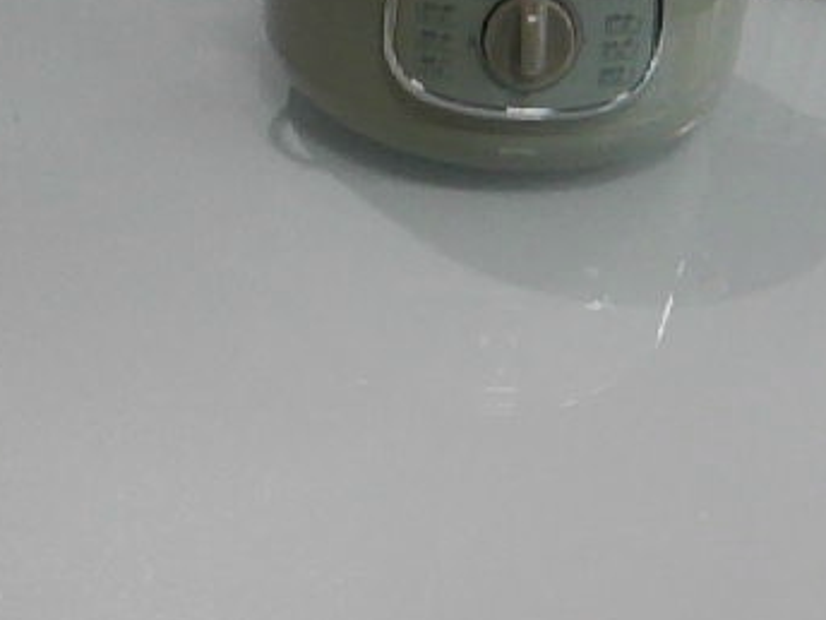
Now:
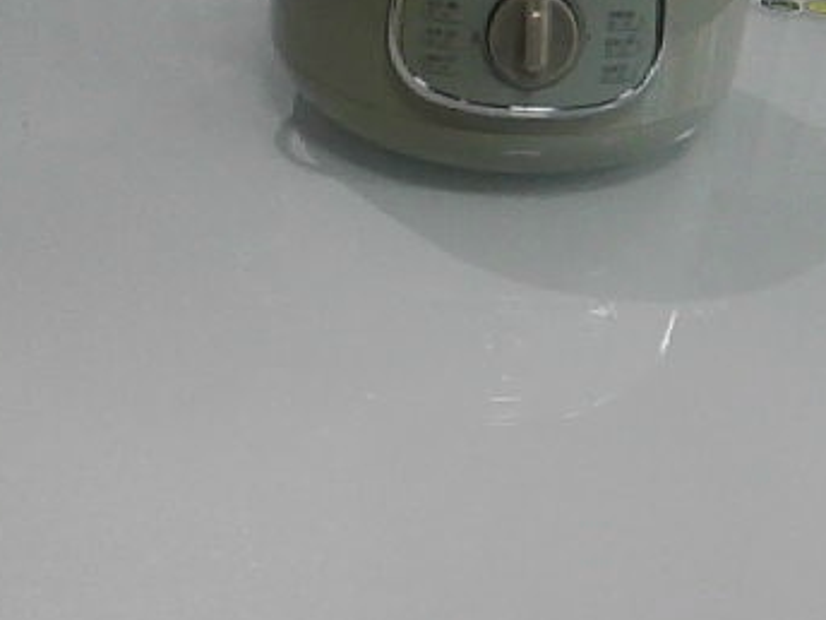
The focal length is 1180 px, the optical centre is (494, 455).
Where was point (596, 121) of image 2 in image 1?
[593, 122]
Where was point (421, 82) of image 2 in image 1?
[416, 84]
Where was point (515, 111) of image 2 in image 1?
[511, 113]
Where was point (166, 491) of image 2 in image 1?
[161, 509]
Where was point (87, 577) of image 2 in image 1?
[83, 600]
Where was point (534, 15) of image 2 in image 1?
[530, 19]
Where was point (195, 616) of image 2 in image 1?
out of view
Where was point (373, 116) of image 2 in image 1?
[368, 113]
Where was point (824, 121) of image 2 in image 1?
[823, 111]
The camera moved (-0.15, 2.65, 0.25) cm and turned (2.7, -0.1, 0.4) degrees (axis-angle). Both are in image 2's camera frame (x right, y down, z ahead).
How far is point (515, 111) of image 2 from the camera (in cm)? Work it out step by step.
In image 1: (511, 113)
Lens distortion: small
With the camera's turn undone = (511, 113) rotated by (-2.7, 0.1, -0.4) degrees = (511, 172)
Shift in y = 172 - 111 = 61 px
Pixels from centre = 172 - 455 = -283 px
Depth = (focal length × move down - pixels from centre × move ahead) / shift = (1180 × 2.65 - (-283) × 0.25) / 61 = (3127 - (-70.75)) / 61 = 3197.75 / 61 = 52.4 cm
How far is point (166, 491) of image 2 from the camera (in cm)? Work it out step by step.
In image 1: (161, 509)
Lens distortion: small
With the camera's turn undone = (161, 509) rotated by (-2.7, 0.1, -0.4) degrees = (163, 567)
Shift in y = 567 - 491 = 76 px
Pixels from centre = 567 - 455 = 112 px
Depth = (focal length × move down - pixels from centre × move ahead) / shift = (1180 × 2.65 - 112 × 0.25) / 76 = (3127 - 28) / 76 = 3099 / 76 = 40.8 cm
